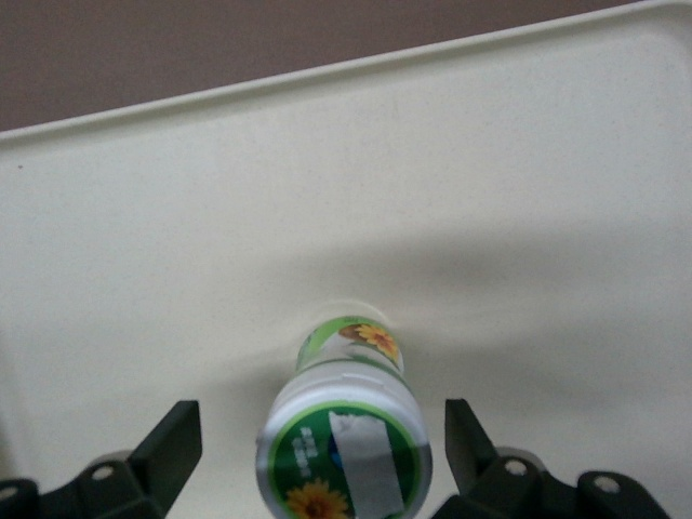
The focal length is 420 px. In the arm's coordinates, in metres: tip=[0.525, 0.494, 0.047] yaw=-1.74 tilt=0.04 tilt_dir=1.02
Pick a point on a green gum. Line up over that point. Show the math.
Green gum: at (344, 438)
Spot straight below the gripper: (324, 403)
Offset right in the image ≈ 0.009 m
Offset up in the image ≈ 0.005 m, ignoring height (the point only appears below the landing spot because of the viewpoint)
Image right, in the arm's axes = (cos(yaw), sin(yaw)) = (cos(-1.74), sin(-1.74)) = (-0.168, -0.986)
Image up, in the arm's axes = (-sin(yaw), cos(yaw)) = (0.986, -0.168)
Move = offset right × image right + offset up × image up = 0.009 × (-0.168, -0.986) + 0.005 × (0.986, -0.168) = (0.003, -0.010) m
Goal = tip + move = (0.525, 0.494) + (0.003, -0.010) = (0.528, 0.484) m
Length of the move = √(0.003² + (-0.010)²) = 0.010 m
Lined up before the move (within 0.02 m)? 0.010 < 0.02, so yes
